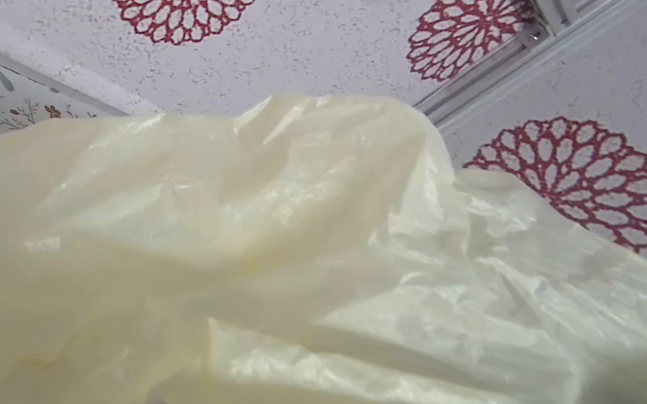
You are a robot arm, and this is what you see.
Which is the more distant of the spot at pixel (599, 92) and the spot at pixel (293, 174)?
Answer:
spot at pixel (599, 92)
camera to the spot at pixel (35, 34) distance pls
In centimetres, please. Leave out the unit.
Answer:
43.8
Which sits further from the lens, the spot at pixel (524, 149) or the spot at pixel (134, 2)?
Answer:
spot at pixel (524, 149)
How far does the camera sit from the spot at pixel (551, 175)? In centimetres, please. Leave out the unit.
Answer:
74.8
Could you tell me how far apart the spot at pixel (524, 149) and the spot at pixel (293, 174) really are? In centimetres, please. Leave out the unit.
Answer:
65.1
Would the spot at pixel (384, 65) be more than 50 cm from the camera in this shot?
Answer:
yes
